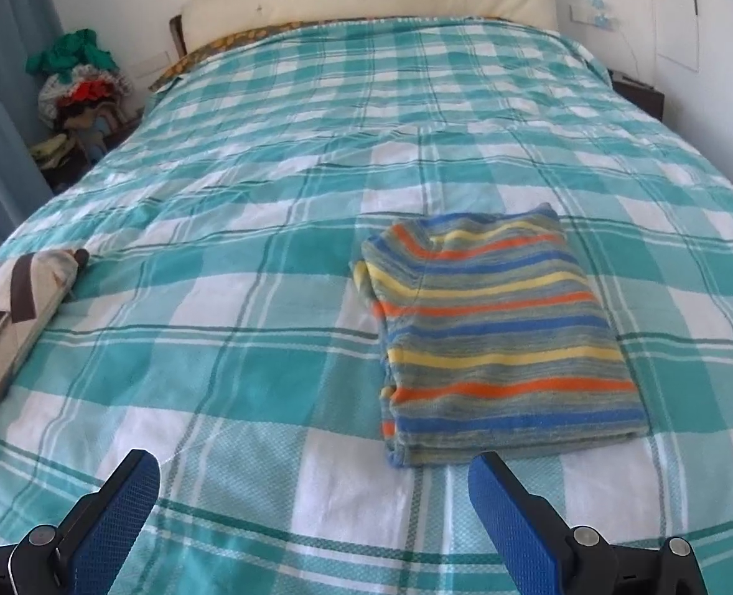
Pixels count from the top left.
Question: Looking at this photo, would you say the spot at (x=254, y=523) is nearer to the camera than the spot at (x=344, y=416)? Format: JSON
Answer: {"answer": true}

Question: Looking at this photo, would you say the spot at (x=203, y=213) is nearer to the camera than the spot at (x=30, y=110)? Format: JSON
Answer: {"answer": true}

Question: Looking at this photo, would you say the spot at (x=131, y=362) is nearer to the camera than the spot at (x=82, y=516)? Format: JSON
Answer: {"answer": false}

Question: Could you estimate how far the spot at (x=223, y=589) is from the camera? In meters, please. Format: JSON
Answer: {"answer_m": 0.169}

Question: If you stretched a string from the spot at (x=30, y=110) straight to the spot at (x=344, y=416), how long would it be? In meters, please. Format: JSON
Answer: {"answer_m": 2.318}

